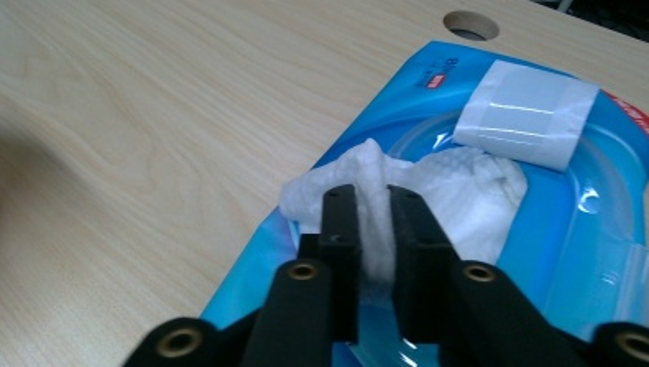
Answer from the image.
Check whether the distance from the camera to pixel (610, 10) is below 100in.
yep
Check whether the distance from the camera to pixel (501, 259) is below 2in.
nope
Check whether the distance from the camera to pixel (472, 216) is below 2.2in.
nope
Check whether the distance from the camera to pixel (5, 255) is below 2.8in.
nope
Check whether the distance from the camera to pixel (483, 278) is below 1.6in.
nope
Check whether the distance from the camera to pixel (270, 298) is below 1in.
nope
